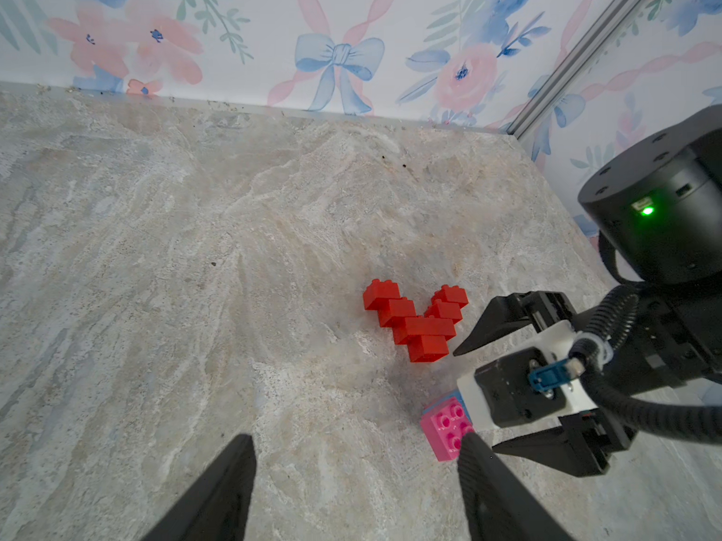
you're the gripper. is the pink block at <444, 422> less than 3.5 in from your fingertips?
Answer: no
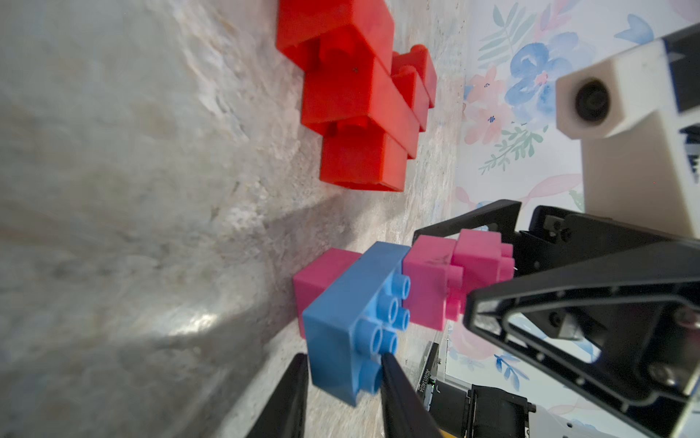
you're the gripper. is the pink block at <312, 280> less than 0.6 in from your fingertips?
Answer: no
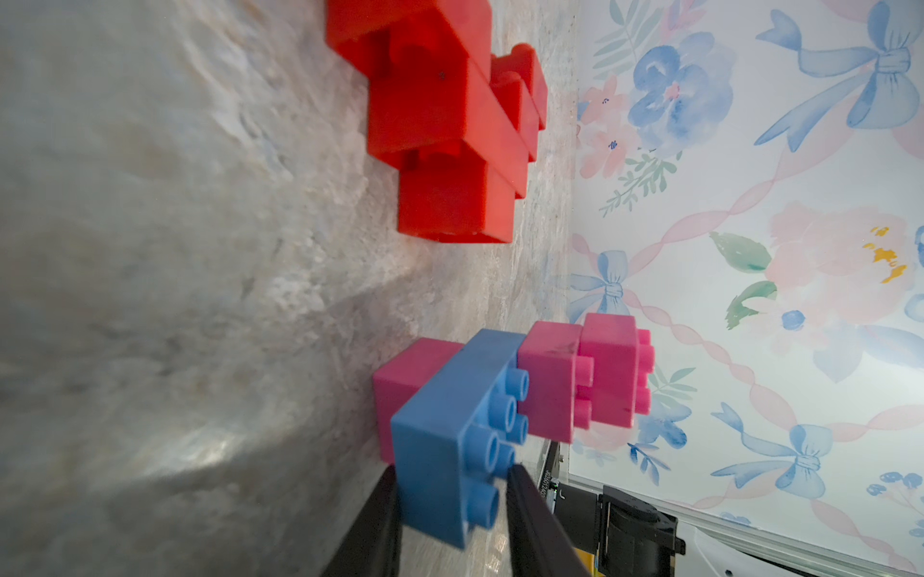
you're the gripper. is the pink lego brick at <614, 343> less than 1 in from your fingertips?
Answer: no
